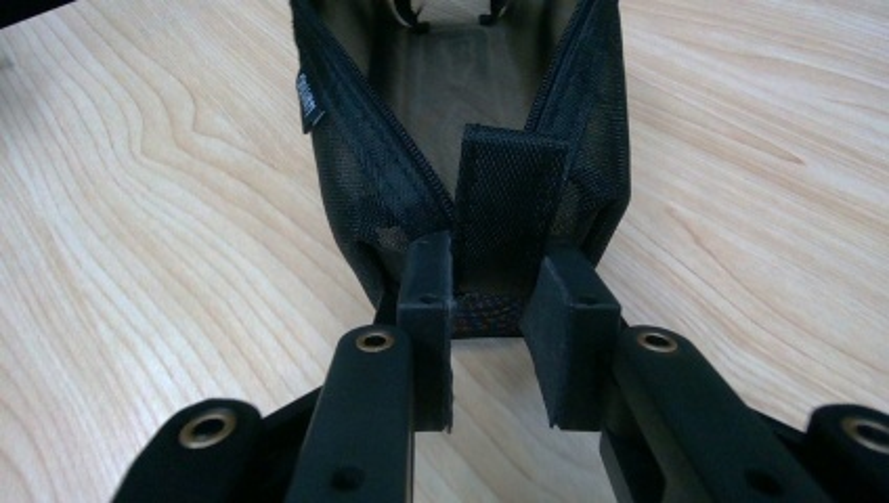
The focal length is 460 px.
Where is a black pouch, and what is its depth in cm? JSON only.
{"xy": [497, 105], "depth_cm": 21.5}
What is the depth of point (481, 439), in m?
0.130
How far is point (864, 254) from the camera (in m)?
0.156
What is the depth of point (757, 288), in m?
0.151
